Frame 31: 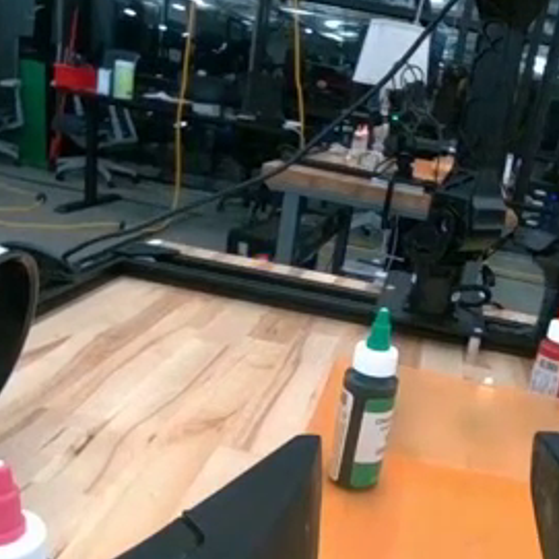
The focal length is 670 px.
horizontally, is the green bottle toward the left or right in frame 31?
Right

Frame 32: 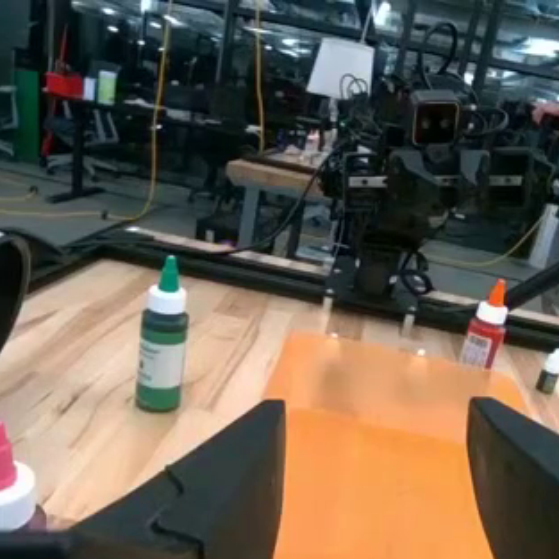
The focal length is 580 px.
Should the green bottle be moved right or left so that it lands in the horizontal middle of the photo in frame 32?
Right

